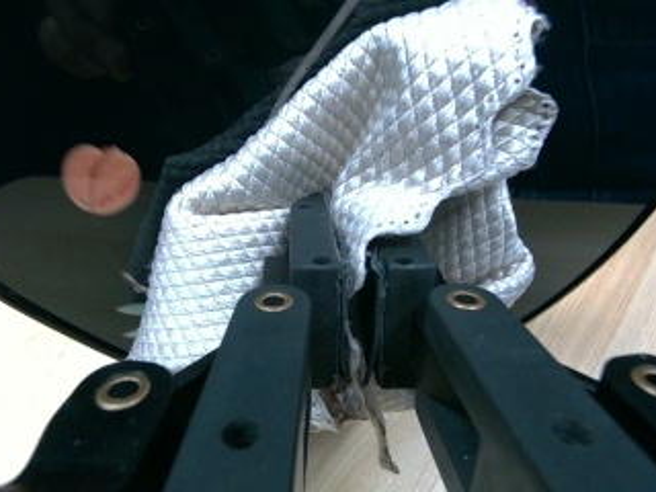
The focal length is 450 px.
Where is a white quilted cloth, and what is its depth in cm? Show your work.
Position in the image: (390, 154)
Edge pixels: (164, 216), (542, 140)
Span in pixels = sqrt((542 - 164)^2 + (216 - 140)^2) = 386 px
True span ≈ 8.3 cm
Depth = focal length * true span / span in pixels = 450 * 8.3 / 386 = 9.7 cm
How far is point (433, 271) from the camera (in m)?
0.081
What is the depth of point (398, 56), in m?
0.087
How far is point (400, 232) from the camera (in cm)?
8.9
